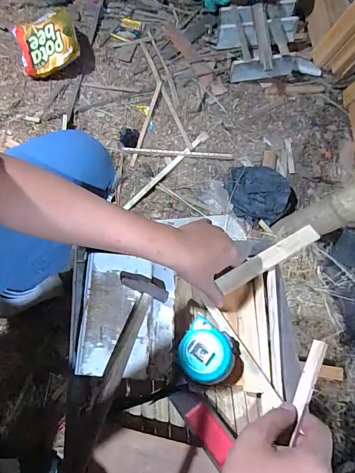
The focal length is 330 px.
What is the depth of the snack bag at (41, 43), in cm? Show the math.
Edge pixels: (21, 56), (76, 33)
Actual size ~ 20.5 cm
Size in pixels = sqrt((76 - 21)**2 + (56 - 33)**2) = 60 px
Depth = focal length * actual size / size in pixels = 330 * 20.5 / 60 = 112.8 cm
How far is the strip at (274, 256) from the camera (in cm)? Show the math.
Edge pixels: (219, 287), (315, 230)
Actual size ~ 17.8 cm
Size in pixels = sqrt((315 - 219)**2 + (287 - 230)**2) = 112 px
Depth = focal length * actual size / size in pixels = 330 * 17.8 / 112 = 52.4 cm
